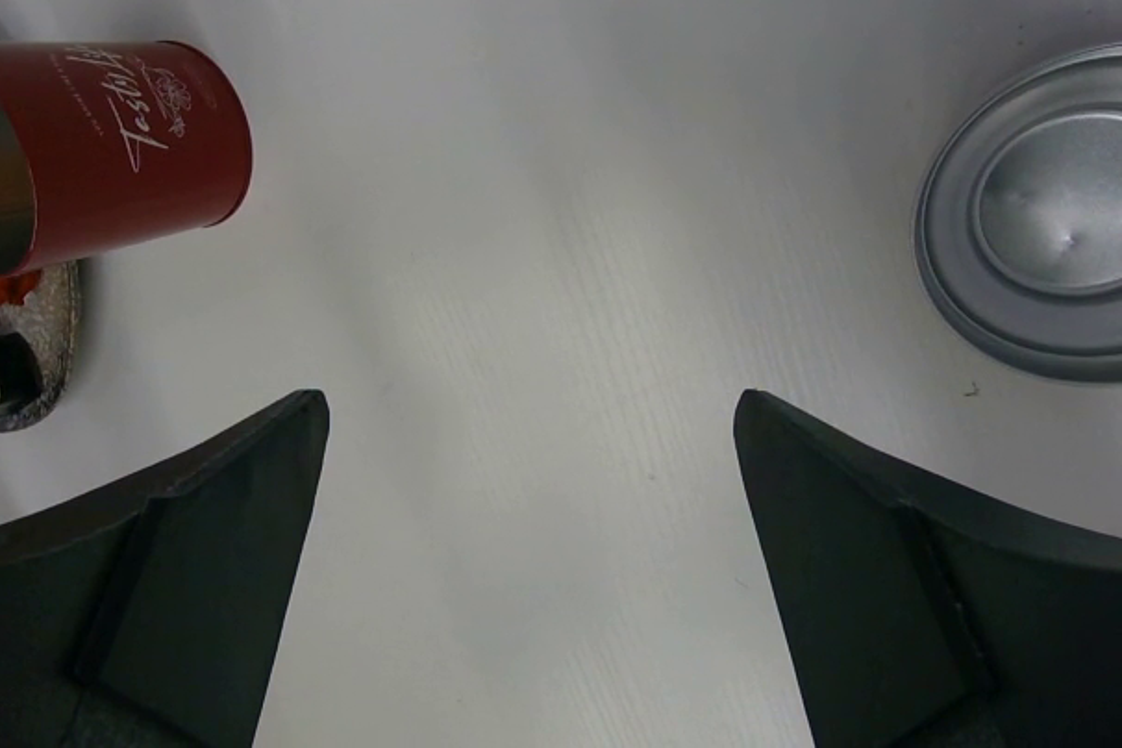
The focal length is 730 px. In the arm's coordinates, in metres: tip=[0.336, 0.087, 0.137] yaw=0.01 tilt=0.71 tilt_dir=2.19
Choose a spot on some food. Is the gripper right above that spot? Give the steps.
Food: at (0, 369)
Going straight down, the gripper lands at: (687, 268)
Error right in the image ≈ -0.391 m
Error up in the image ≈ -0.093 m
Image right, in the arm's axes = (cos(yaw), sin(yaw)) = (cos(0.01), sin(0.01)) = (1.000, 0.010)
Image up, in the arm's axes = (-sin(yaw), cos(yaw)) = (-0.010, 1.000)
Move = error right × image right + error up × image up = -0.391 × (1.000, 0.010) + (-0.093) × (-0.010, 1.000) = (-0.390, -0.097) m
Goal = tip + move = (0.336, 0.087) + (-0.390, -0.097) = (-0.054, -0.010) m
Length of the move = √((-0.390)² + (-0.097)²) = 0.402 m
Lined up (within 0.02 m)? 0.402 ≥ 0.02, so no
